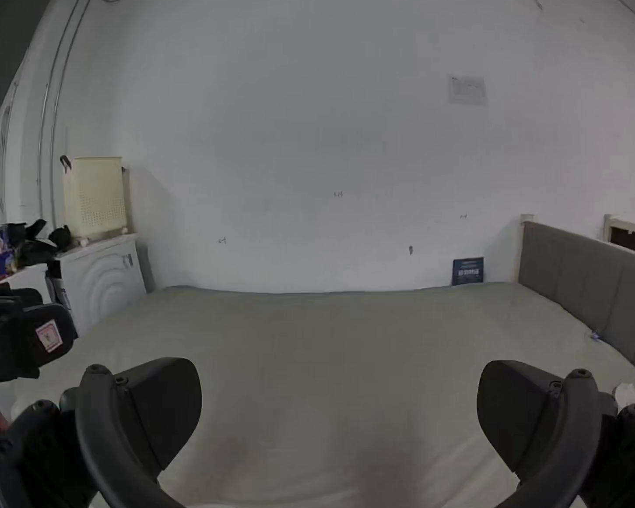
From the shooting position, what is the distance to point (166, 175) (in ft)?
4.191

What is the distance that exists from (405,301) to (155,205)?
1520 mm

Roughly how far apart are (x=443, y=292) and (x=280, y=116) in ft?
3.771

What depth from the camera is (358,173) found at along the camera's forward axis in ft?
3.589

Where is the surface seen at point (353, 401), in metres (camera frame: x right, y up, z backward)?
(0.078, -0.349, -0.521)

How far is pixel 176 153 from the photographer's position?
4.049ft

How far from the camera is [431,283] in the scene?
45.40 inches

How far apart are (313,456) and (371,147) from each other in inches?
44.78

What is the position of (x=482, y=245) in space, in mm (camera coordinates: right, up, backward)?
(818, 34, -1060)

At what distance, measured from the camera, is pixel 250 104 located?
3.605ft

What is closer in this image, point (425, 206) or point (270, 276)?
point (425, 206)

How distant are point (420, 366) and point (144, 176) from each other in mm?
1757

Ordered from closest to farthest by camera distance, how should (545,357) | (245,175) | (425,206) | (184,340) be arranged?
1. (545,357)
2. (184,340)
3. (425,206)
4. (245,175)

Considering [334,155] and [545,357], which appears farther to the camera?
[334,155]

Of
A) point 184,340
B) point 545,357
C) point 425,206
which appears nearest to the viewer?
point 545,357

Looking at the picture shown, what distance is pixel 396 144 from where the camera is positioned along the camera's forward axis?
1028mm

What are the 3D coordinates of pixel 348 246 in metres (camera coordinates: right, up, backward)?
(0.146, 0.034, -1.184)

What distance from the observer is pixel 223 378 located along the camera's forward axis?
2.029 feet

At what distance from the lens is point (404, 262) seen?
3.787 ft

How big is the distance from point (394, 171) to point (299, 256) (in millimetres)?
612

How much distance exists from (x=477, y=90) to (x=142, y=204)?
2041 mm

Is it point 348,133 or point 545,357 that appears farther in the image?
point 348,133

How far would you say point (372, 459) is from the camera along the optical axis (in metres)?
0.360
